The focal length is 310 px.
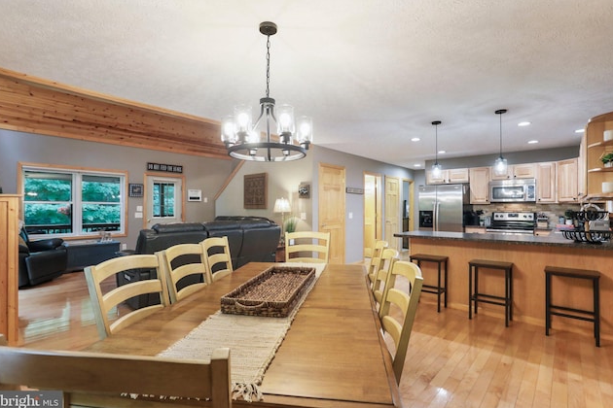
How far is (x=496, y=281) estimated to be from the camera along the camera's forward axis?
3613 millimetres

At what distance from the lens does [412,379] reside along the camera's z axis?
2.26 meters

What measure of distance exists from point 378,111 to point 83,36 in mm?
3012

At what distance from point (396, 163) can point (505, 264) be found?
17.4ft

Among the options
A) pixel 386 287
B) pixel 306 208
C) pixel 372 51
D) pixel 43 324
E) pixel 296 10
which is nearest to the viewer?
pixel 386 287

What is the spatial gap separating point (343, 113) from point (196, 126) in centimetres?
422

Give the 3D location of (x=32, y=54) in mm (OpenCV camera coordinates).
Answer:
(-2198, -1198, 2496)

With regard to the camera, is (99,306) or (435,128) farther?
(435,128)

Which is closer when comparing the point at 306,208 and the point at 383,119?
the point at 383,119

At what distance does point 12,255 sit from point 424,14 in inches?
151

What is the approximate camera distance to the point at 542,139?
5.40 metres

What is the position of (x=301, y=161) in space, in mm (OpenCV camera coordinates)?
(-104, -819, 6008)

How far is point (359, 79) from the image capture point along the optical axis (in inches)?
116

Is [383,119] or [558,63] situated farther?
[383,119]

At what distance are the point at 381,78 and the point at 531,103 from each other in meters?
1.97

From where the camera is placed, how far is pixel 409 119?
4259 mm

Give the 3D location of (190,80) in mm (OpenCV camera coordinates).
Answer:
(-1124, -1199, 3006)

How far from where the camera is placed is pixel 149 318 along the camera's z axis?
1409 mm

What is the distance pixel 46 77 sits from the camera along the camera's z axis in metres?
2.91

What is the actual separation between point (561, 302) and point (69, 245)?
7.56 m

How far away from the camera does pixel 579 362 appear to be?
2.49 meters

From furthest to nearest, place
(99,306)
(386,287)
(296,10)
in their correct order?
(296,10) > (386,287) > (99,306)

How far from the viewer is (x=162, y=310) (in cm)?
152
